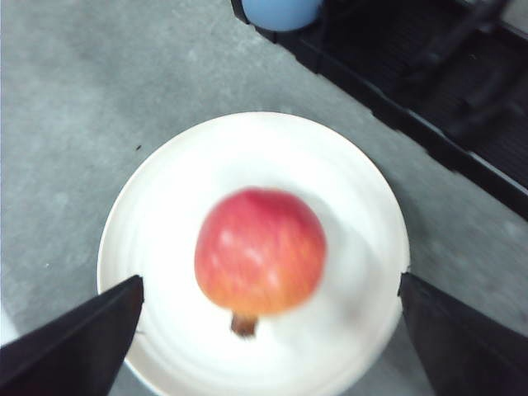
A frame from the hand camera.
Of the two, the white plate and the pomegranate, which one is farther back? Answer: the white plate
How much jaw opening does the pomegranate require? Measure in mm. Roughly is fine. Don't use digits. Answer: seventy-five millimetres
How far is it from the pomegranate @ (261, 252) over to the white plate @ (312, 350)? Measure in mm. Roughly is fine. Don't use digits. Answer: eighty-seven millimetres
